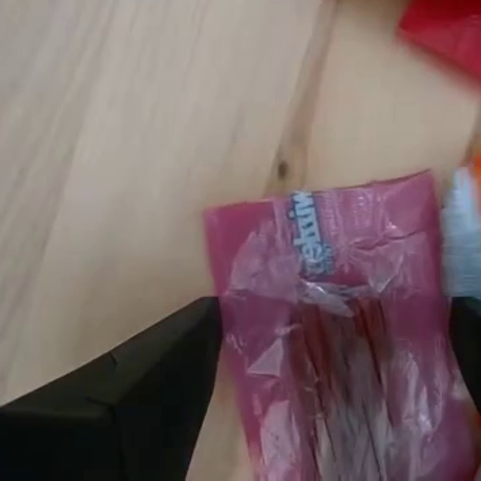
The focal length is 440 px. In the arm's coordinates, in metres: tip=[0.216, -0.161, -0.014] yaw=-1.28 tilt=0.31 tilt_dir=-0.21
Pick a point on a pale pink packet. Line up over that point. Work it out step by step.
Pale pink packet: pixel (338, 312)
Where the gripper would land: (334, 318)
Error right in the picture: about 0.000 m
Error up in the picture: about 0.003 m
Picture right, in the arm's axes = (cos(yaw), sin(yaw)) = (cos(-1.28), sin(-1.28)) = (0.287, -0.958)
Picture up, in the arm's axes = (-sin(yaw), cos(yaw)) = (0.958, 0.287)
Move = error right * picture right + error up * picture up = 0.000 * (0.287, -0.958) + 0.003 * (0.958, 0.287) = (0.003, 0.001) m
New position = tip + move = (0.216, -0.161) + (0.003, 0.001) = (0.219, -0.160) m
Distance to move = sqrt(0.003^2 + 0.001^2) = 0.003 m
Lined up already (within 0.02 m)? 0.003 < 0.02, so yes
